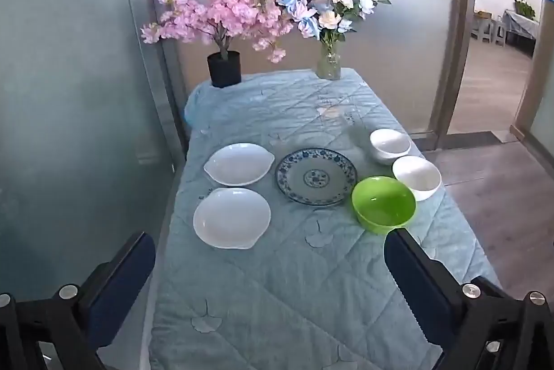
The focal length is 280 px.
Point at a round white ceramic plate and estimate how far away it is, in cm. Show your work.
Pixel: (234, 216)
Opposite edges: (193, 217), (270, 219)
Span in pixels = sqrt((270 - 193)^2 + (219 - 217)^2) = 77 px
Actual span: about 14.7 cm
Distance = focal length * actual span / span in pixels = 280 * 14.7 / 77 = 53.5 cm
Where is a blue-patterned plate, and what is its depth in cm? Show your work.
Pixel: (313, 176)
Opposite edges: (276, 177), (356, 177)
Span in pixels = 356 - 276 = 80 px
Actual span: about 17.3 cm
Distance = focal length * actual span / span in pixels = 280 * 17.3 / 80 = 60.5 cm
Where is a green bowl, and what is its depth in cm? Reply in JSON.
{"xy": [384, 203], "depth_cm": 49.6}
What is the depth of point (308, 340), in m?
0.32
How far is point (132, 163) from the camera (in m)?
1.05
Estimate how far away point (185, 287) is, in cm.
39.5
